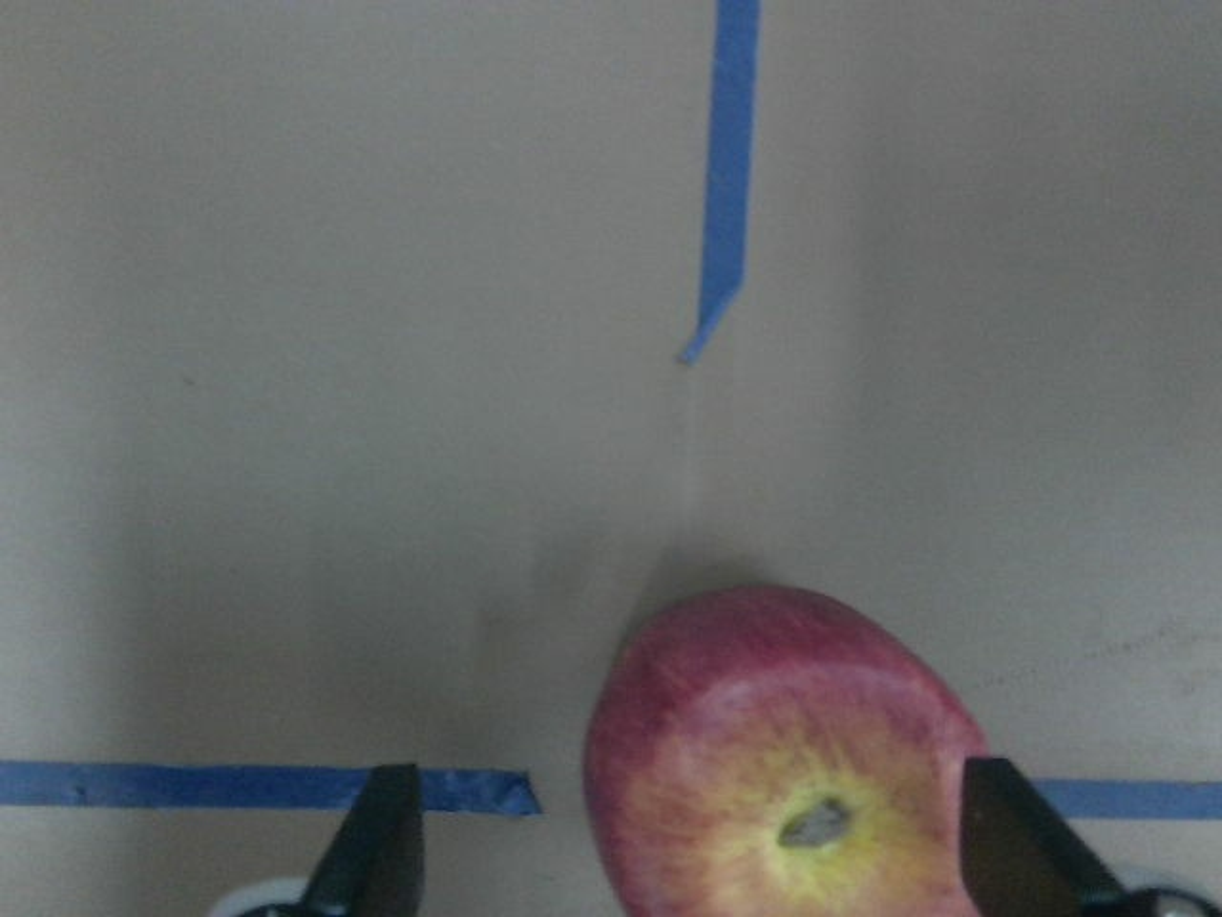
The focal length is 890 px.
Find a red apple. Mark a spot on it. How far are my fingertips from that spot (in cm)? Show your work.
Where the fingertips would meet: at (684, 779), depth ≈ 16.0 cm
Red apple: at (774, 746), depth ≈ 15.3 cm
Ahead = object depth − fingertip depth = 15.3 − 16.0 = -0.7 cm
Right of the fingertips ≈ 1.5 cm
Down from the fingertips ≈ -0.8 cm
Distance = √(ahead² + right² + down²) = √((-0.7)² + 1.5² + (-0.8)²) = 1.8 cm
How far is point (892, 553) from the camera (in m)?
0.208
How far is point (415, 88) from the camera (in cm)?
19.1
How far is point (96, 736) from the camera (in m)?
0.196
